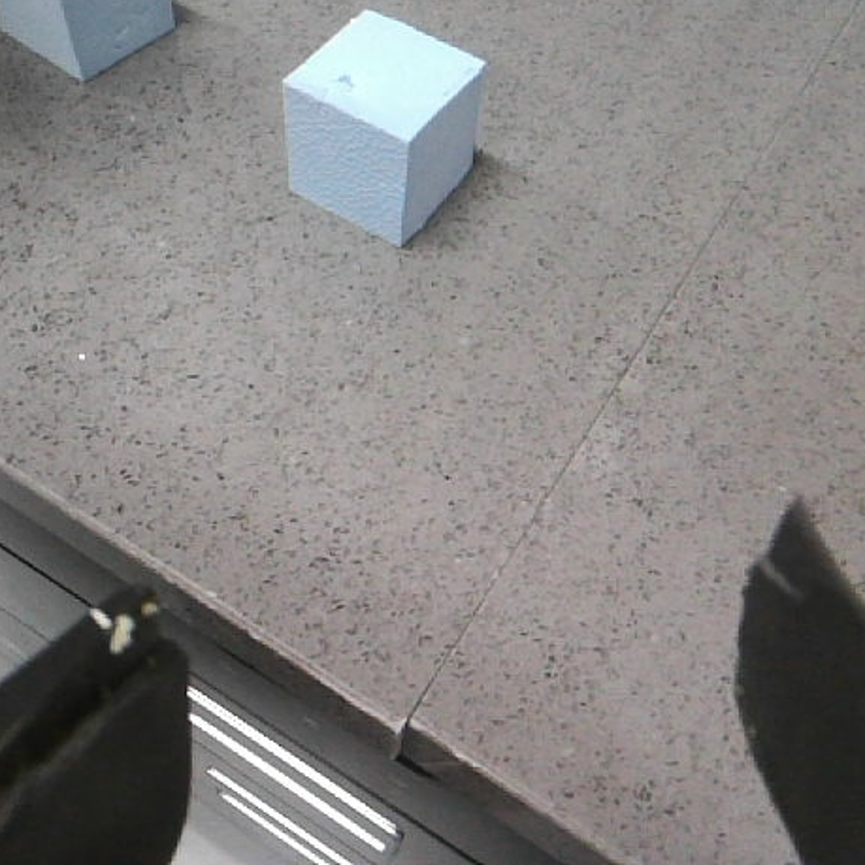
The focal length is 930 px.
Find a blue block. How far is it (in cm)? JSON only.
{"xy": [381, 110], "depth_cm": 36.2}
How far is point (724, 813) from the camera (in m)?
0.284
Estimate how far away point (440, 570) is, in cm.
32.0
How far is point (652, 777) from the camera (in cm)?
28.8
